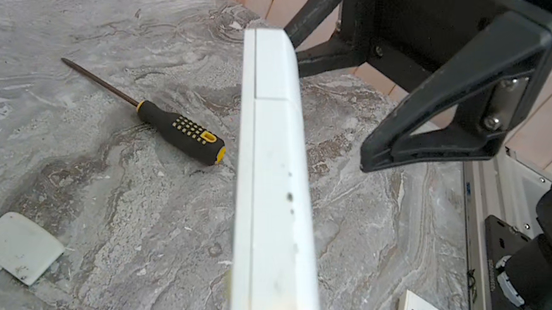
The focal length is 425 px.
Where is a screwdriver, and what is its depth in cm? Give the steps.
Pixel: (180, 128)
Edges: (70, 60), (222, 158)
Size in pixels = √((222 - 70)² + (158 - 60)²) = 181 px
Physical size ≈ 18.8 cm
Depth = focal length × physical size / size in pixels = 425 × 18.8 / 181 = 44.1 cm
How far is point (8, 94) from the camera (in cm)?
37.9
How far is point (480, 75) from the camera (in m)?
0.17
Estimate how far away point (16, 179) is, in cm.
32.9
